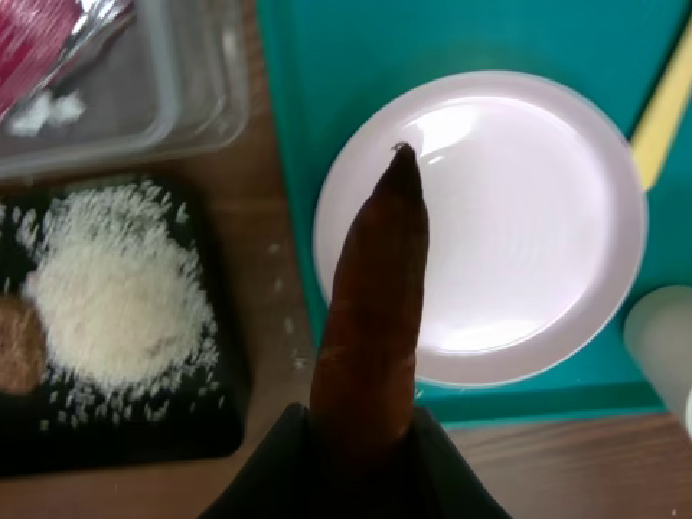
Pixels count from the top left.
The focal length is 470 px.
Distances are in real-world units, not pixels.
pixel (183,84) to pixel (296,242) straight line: 11.2 cm
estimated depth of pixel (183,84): 26.9 cm
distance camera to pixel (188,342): 32.2 cm
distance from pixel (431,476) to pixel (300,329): 25.6 cm
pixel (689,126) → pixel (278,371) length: 29.3 cm
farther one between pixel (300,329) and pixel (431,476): pixel (300,329)
